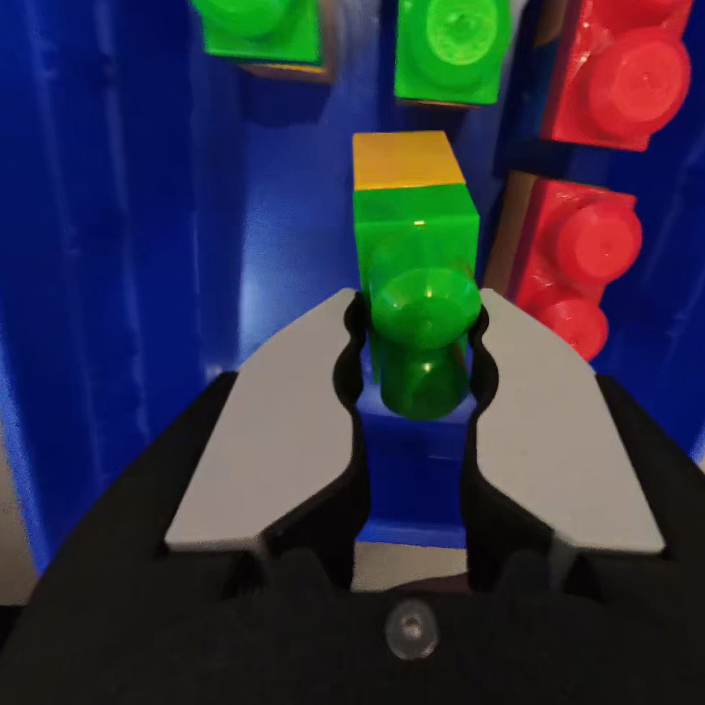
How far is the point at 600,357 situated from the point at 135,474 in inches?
6.83

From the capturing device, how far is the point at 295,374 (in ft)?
0.313

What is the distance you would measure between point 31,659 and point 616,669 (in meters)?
0.065

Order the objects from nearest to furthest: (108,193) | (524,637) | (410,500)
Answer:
(524,637)
(108,193)
(410,500)

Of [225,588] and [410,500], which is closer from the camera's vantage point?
[225,588]

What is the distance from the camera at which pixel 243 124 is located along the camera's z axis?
19.0 centimetres

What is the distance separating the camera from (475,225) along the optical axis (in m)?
0.105

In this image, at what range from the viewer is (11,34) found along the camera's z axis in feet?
0.364

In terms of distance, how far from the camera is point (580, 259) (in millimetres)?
124

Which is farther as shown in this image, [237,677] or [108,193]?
[108,193]

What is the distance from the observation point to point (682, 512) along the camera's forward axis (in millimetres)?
61

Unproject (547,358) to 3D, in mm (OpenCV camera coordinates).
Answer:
(44, 1, 92)

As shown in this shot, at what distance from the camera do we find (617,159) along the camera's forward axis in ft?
0.563

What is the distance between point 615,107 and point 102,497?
0.473 feet

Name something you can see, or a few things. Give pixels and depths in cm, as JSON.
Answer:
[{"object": "green block", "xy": [418, 253], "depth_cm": 10.1}, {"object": "yellow block", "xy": [405, 160], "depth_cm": 12.9}]

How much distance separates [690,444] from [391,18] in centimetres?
19.2

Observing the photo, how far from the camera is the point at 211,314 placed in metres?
0.233

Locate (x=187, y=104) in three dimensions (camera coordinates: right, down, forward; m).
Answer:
(-0.064, -0.102, 0.182)
